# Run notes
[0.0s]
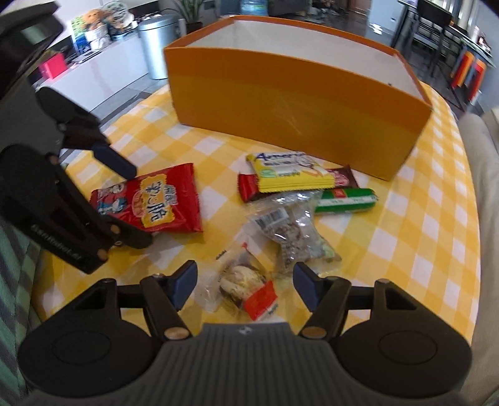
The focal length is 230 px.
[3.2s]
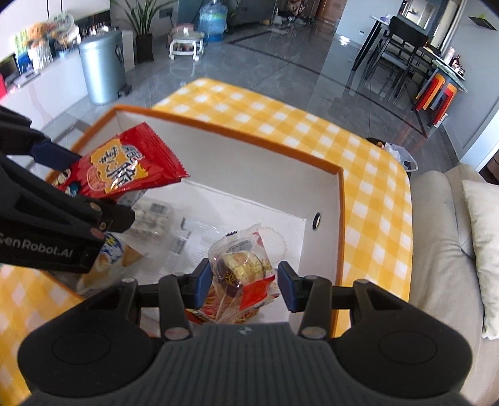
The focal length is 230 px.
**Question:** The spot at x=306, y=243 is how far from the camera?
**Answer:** About 29.9cm.

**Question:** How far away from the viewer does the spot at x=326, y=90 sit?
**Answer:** 157.6cm or so.

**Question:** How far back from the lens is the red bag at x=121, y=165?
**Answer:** 13.9cm, roughly.

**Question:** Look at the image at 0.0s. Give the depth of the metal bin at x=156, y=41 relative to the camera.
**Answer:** That's 99.4cm.

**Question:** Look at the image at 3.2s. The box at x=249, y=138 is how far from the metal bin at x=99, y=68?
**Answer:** About 118.9cm, straight-line.

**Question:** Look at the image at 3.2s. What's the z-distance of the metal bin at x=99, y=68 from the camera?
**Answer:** The camera is 86.7cm from the metal bin at x=99, y=68.

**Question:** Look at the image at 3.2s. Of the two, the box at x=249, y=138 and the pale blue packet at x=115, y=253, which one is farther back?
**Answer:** The box is the farther one.

